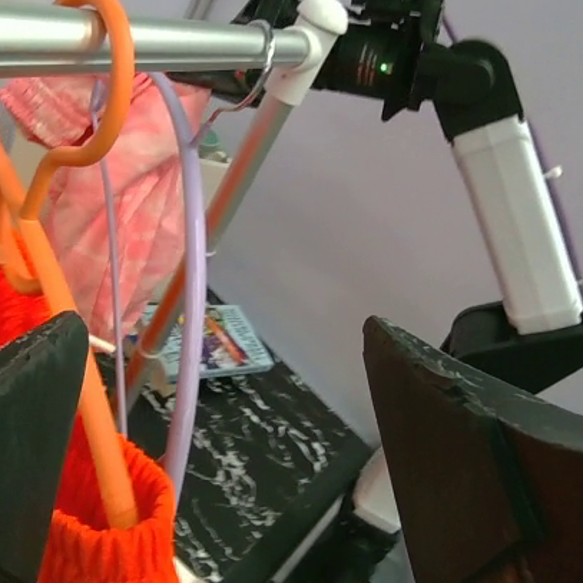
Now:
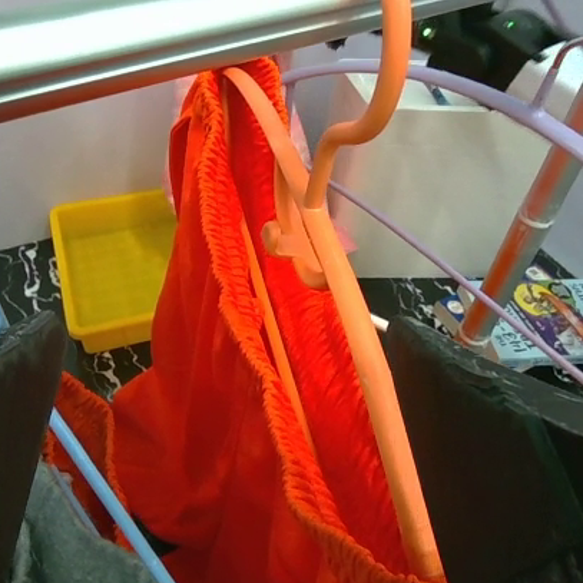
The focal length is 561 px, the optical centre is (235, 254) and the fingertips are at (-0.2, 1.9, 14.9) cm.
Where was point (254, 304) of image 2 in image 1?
out of view
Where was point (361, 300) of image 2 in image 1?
[76, 306]
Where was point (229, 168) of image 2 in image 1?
out of view
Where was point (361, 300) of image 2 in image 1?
[77, 307]
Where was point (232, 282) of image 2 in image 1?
out of view
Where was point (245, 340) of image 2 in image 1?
out of view
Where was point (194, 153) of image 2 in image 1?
out of view
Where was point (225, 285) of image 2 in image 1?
out of view
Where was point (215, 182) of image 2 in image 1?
out of view
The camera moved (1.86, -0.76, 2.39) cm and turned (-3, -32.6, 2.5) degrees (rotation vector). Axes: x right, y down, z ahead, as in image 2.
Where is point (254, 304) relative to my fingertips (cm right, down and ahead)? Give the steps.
Match in image 1: out of view, so can't triangulate
Depth by eye ≈ 25.5 cm
Right of the camera = (x - centre x) * depth / focal length = (254 - 235) * 25.5 / 561 = 0.9 cm
Down from the camera = (y - centre y) * depth / focal length = (304 - 254) * 25.5 / 561 = 2.3 cm
From the fingertips = (right, down, depth) - fingertips = (0.9, 2.3, 25.5) - (-0.2, 1.9, 14.9) = (1.1, 0.4, 10.6) cm
Would the fingertips close on that exact spot? no
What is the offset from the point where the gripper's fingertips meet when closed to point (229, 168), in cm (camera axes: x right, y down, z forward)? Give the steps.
Match in image 1: out of view, so can't triangulate
Depth by eye ≈ 29.3 cm
Right of the camera = (x - centre x) * depth / focal length = (229 - 235) * 29.3 / 561 = -0.3 cm
Down from the camera = (y - centre y) * depth / focal length = (168 - 254) * 29.3 / 561 = -4.5 cm
From the fingertips = (right, down, depth) - fingertips = (-0.3, -4.5, 29.3) - (-0.2, 1.9, 14.9) = (-0.1, -6.4, 14.4) cm
Would the fingertips close on that exact spot? no
